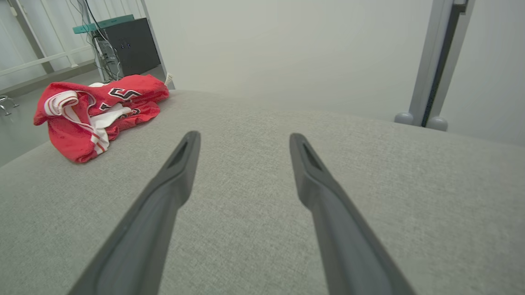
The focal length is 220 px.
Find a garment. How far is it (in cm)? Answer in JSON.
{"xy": [87, 112], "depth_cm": 35.8}
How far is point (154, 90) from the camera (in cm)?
44.4
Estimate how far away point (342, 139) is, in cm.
29.3
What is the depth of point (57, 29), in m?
2.28
